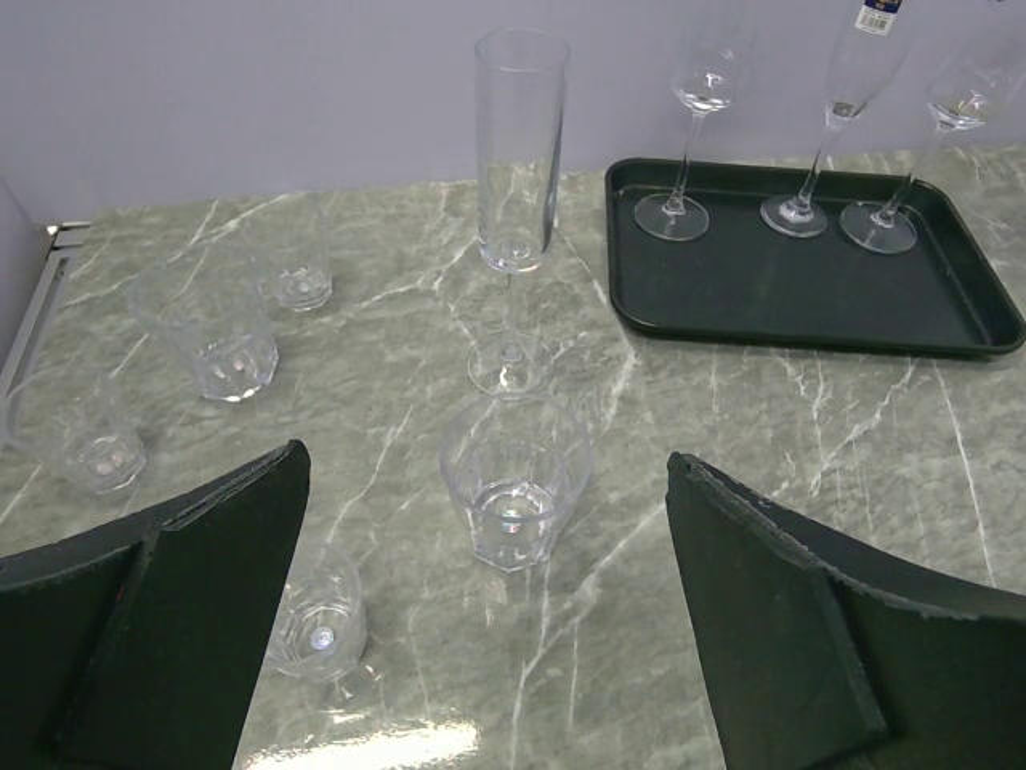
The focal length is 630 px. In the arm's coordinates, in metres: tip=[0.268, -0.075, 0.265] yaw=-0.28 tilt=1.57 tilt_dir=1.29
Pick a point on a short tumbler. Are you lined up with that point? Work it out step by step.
Short tumbler: at (515, 457)
Spot straight below the gripper: (483, 713)
Error right in the picture ≈ 0.016 m
Error up in the picture ≈ 0.165 m
Picture right, in the arm's axes = (cos(yaw), sin(yaw)) = (cos(-0.28), sin(-0.28)) = (0.961, -0.276)
Picture up, in the arm's axes = (-sin(yaw), cos(yaw)) = (0.276, 0.961)
Move = error right · picture right + error up · picture up = 0.016 · (0.961, -0.276) + 0.165 · (0.276, 0.961) = (0.061, 0.154) m
Target = tip + move = (0.268, -0.075) + (0.061, 0.154) = (0.329, 0.079) m
Distance to move = √(0.061² + 0.154²) = 0.166 m
Lined up (within 0.02 m)? 0.166 ≥ 0.02, so no
